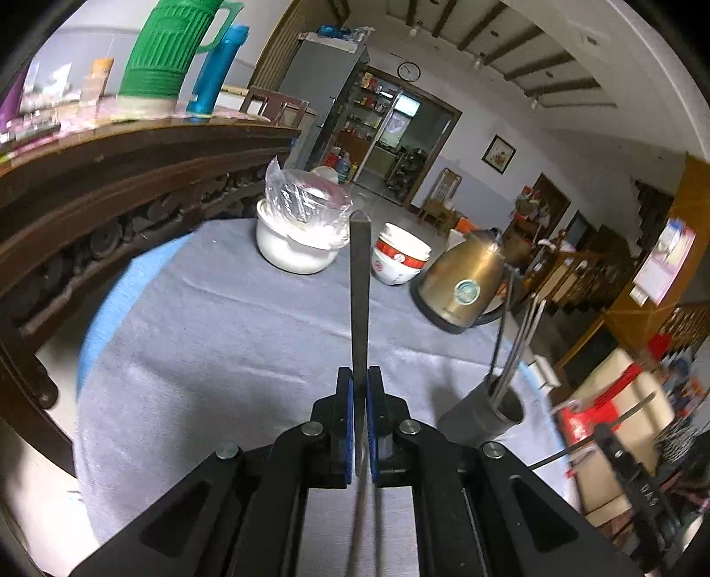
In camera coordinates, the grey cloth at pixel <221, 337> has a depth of 11.9 inches.
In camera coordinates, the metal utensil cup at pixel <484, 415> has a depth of 10.9 inches.
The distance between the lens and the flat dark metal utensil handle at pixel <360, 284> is 3.2 inches.
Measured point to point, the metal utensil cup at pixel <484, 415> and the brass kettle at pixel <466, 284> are 11.5 inches apart.
